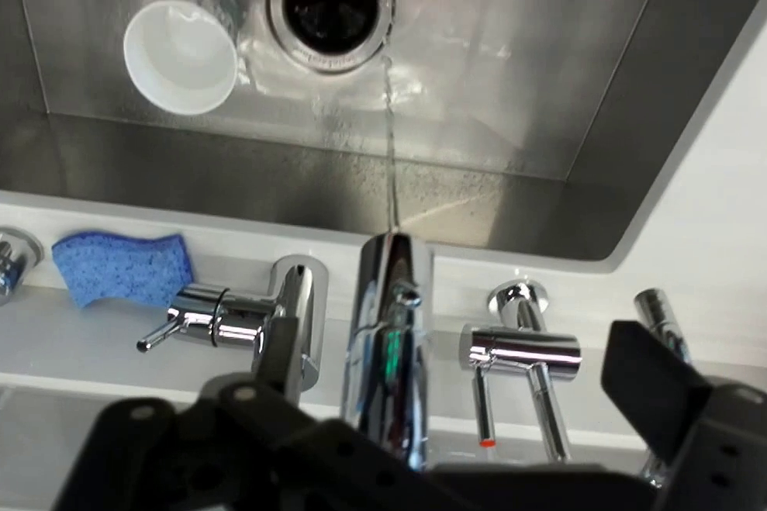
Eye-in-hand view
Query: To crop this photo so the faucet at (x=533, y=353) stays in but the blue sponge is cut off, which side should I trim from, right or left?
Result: left
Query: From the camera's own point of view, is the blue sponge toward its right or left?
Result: left
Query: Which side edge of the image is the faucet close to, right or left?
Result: right
